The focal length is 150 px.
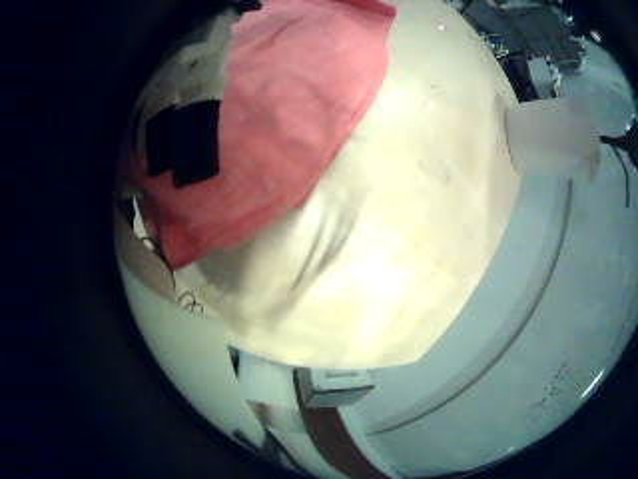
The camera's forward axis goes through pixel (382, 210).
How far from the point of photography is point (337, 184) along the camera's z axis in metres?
0.129

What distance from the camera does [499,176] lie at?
24.9 centimetres

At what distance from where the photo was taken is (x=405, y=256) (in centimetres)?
17.8

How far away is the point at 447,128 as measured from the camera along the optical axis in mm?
170

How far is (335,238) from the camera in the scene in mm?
137

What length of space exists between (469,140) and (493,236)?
216 mm

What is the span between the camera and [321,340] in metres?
0.152

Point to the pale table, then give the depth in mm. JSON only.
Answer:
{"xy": [429, 220], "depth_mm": 183}

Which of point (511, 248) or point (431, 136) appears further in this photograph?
point (511, 248)

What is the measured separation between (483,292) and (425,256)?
680 millimetres

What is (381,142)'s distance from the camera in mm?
138

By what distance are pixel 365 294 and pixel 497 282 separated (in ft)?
2.418

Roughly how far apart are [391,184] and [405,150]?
0.040 meters

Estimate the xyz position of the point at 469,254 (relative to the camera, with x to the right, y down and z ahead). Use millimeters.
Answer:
(159, 80, 245)

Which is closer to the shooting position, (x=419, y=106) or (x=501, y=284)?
(x=419, y=106)

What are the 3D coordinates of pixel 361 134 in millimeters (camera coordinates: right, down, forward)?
(-19, -70, 129)

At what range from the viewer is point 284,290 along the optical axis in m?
0.123

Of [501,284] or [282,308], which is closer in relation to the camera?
[282,308]
